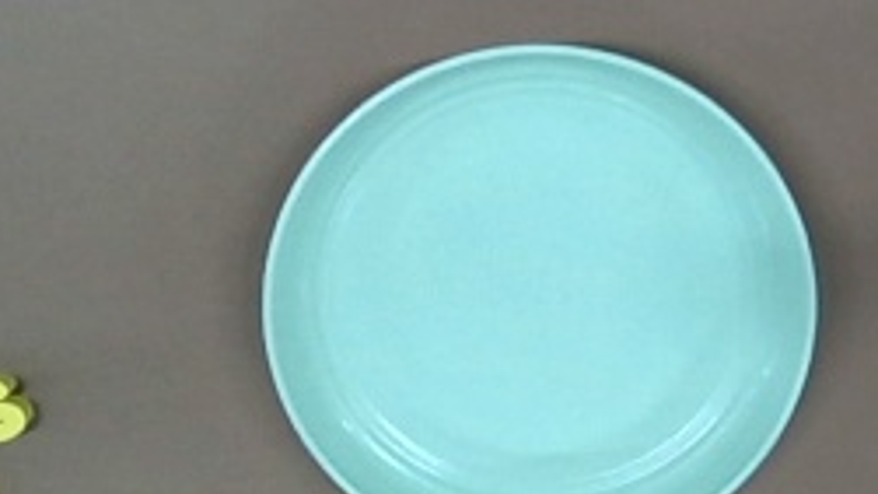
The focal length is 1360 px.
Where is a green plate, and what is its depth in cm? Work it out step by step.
Pixel: (543, 310)
Endpoints: (260, 306), (816, 306)
Size in pixels = 816 - 260 = 556 px
Physical size ≈ 19.9 cm
Distance = focal length · physical size / size in pixels = 1360 · 19.9 / 556 = 48.7 cm
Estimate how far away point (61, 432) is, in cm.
52.1
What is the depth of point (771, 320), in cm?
49.8
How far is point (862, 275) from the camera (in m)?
0.509
